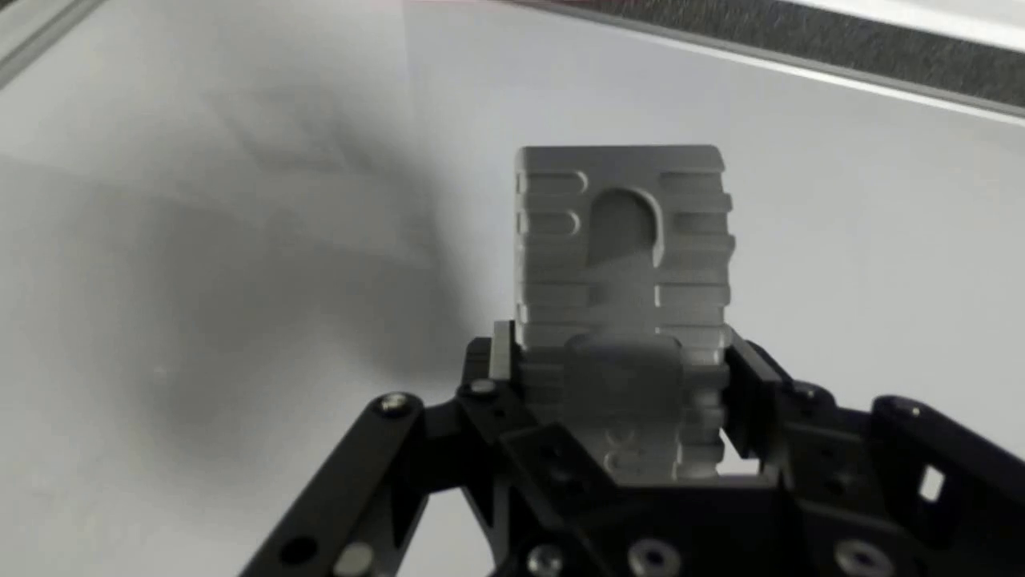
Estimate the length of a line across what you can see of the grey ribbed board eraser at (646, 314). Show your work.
Physical size: about 5.3 cm
Edge pixels: (516, 314), (723, 314)
Size in the image = 723 - 516 = 207 px
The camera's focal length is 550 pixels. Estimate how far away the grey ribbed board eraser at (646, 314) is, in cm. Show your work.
Depth = focal length * physical size / size in the image = 550 * 5.3 / 207 = 14.1 cm
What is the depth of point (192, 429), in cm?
33.8
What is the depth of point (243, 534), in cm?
30.6
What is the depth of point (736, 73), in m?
0.517
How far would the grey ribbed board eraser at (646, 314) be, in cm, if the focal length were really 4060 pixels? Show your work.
Depth = focal length * physical size / size in the image = 4060 * 5.3 / 207 = 104.0 cm
